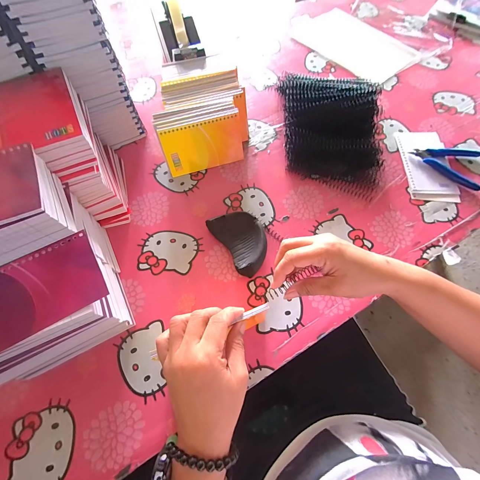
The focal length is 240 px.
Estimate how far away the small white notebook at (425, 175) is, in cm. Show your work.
Endpoints: (418, 132), (437, 201)
Actual size ≈ 12.8 cm
Apparent size = √((437 − 418)² + (201 − 132)²) = 72 px
Depth = focal length × actual size ÷ apparent size = 240 × 12.8 ÷ 72 = 42.7 cm
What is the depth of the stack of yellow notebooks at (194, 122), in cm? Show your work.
Endpoints: (187, 74), (207, 169)
Actual size ≈ 16.9 cm
Apparent size = √((207 − 187)² + (169 − 74)²) = 97 px
Depth = focal length × actual size ÷ apparent size = 240 × 16.9 ÷ 97 = 41.8 cm
